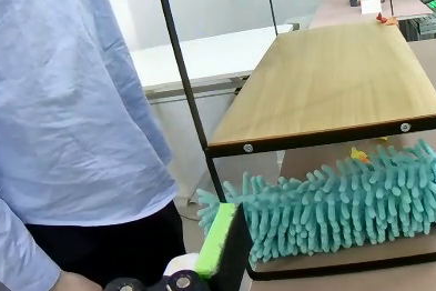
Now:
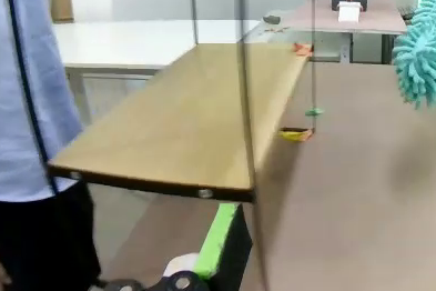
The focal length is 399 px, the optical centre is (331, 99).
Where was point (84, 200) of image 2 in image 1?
[176, 219]
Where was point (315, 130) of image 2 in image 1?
hidden
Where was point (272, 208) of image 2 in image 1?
hidden
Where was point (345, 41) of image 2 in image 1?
hidden
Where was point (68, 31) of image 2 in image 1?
hidden
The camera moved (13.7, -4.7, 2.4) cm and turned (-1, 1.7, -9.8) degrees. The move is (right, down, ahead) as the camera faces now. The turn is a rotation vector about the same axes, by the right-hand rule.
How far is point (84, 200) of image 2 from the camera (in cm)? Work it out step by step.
In image 1: (176, 219)
Lens distortion: too large to triangulate
Estimated depth ≈ 68.0 cm
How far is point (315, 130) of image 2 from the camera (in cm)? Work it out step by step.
In image 1: hidden, so can't triangulate
Estimated depth ≈ 71.3 cm
